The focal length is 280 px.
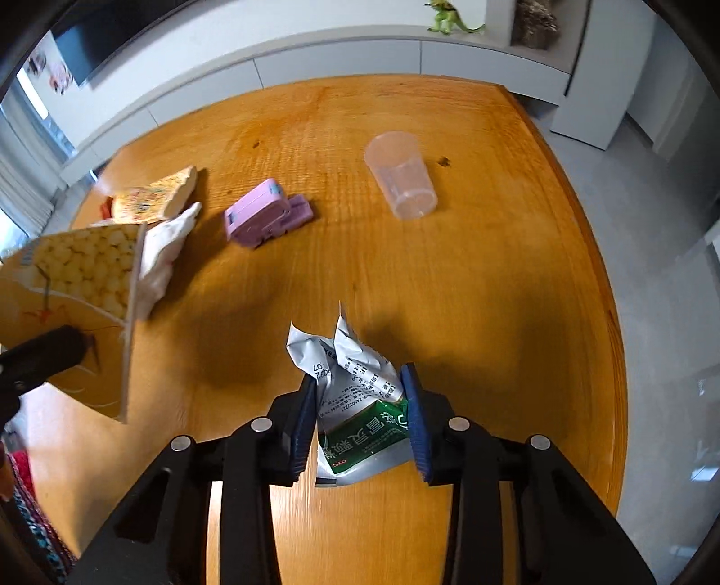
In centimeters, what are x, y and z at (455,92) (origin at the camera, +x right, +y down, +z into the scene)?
(11.6, -26.3, 25.6)

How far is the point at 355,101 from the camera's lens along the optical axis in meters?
0.26

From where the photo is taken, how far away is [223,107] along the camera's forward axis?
298 mm

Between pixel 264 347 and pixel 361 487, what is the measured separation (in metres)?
0.10

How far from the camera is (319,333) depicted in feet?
0.52

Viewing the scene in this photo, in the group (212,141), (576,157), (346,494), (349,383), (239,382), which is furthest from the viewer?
(576,157)

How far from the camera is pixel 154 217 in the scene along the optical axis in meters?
0.17

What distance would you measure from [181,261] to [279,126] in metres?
0.18

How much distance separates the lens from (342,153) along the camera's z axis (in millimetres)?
217

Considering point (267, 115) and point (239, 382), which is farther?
point (267, 115)

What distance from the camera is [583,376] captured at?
0.13m

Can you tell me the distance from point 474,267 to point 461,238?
0.92 inches

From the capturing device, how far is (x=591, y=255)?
0.16m

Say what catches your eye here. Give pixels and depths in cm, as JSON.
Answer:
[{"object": "crumpled sachet", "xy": [355, 396], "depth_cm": 10.0}, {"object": "table", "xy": [517, 315], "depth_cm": 15.1}]

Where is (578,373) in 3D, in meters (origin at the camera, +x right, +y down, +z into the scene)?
(0.138, 0.045, 0.132)

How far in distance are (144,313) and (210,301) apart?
6.5 cm

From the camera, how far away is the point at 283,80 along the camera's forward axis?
761 millimetres

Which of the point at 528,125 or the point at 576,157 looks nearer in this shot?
the point at 528,125
